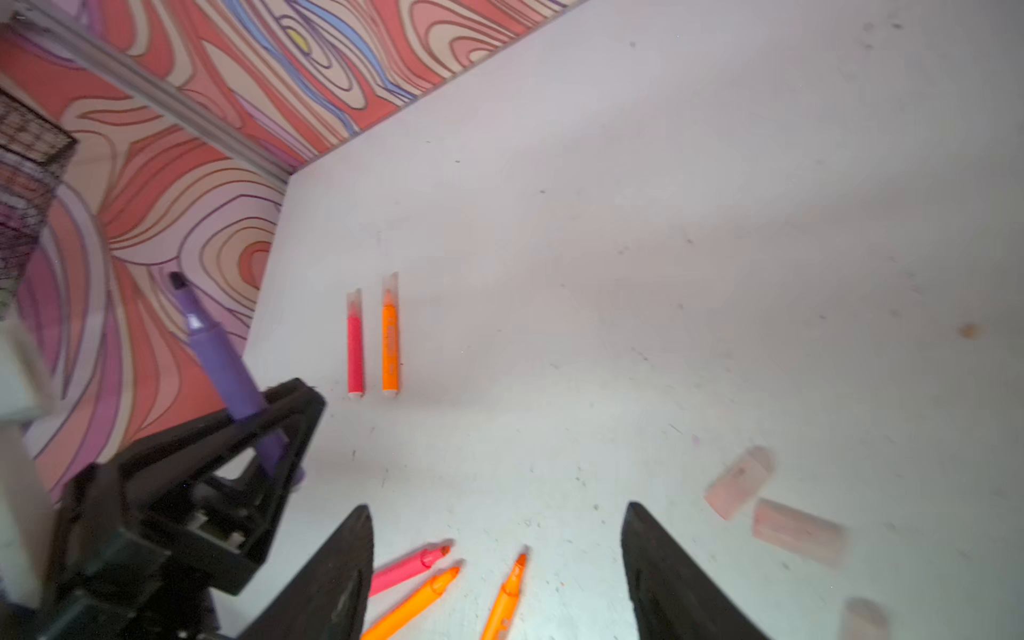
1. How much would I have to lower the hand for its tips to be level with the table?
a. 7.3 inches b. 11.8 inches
a
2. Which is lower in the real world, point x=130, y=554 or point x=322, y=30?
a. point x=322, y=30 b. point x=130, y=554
a
